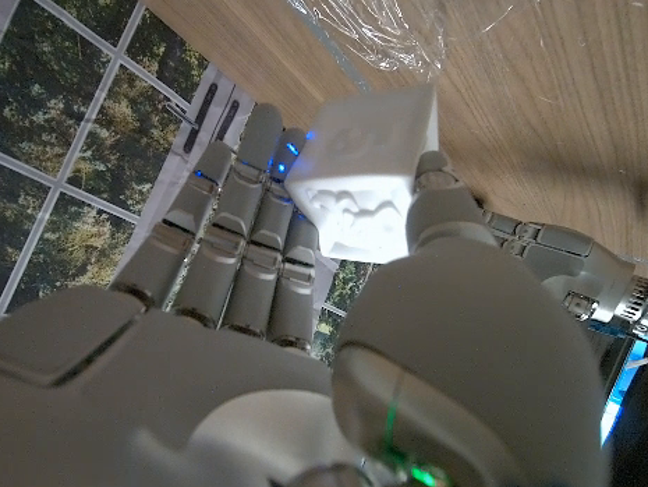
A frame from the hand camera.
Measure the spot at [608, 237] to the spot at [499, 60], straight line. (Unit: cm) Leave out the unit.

35.7

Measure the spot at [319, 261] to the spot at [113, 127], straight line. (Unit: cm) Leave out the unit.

50.0

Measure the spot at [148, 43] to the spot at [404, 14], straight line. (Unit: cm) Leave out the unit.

39.5

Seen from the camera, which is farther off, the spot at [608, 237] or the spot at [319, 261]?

spot at [319, 261]

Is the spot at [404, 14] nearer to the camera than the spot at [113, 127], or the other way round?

spot at [404, 14]

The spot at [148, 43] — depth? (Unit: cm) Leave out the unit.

46.2

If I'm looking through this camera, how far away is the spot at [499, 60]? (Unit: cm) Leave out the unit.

30.0

